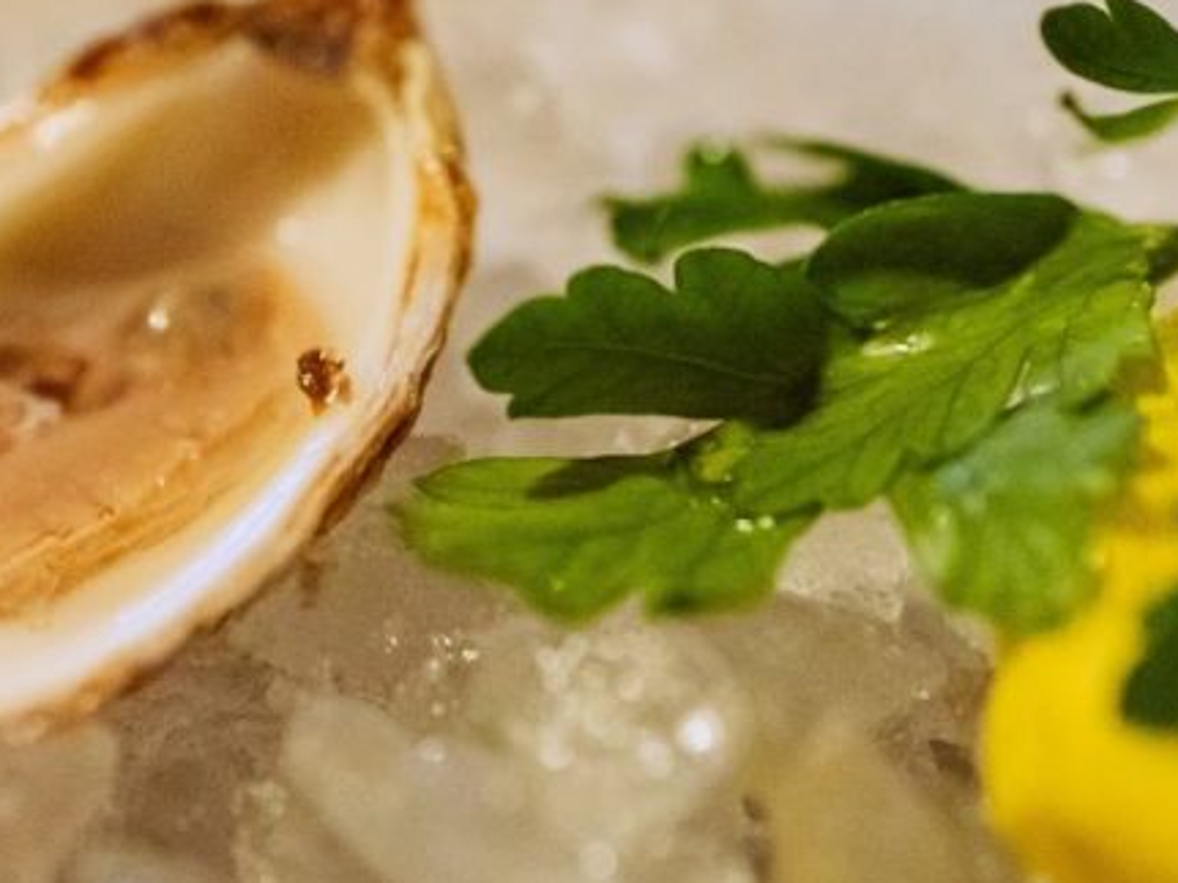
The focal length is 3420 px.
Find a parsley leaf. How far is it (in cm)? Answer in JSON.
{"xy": [960, 375], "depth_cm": 20.7}
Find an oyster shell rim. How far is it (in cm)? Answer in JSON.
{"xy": [427, 285], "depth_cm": 22.5}
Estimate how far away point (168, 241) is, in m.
0.251
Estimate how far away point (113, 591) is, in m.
0.216
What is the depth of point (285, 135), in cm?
25.0
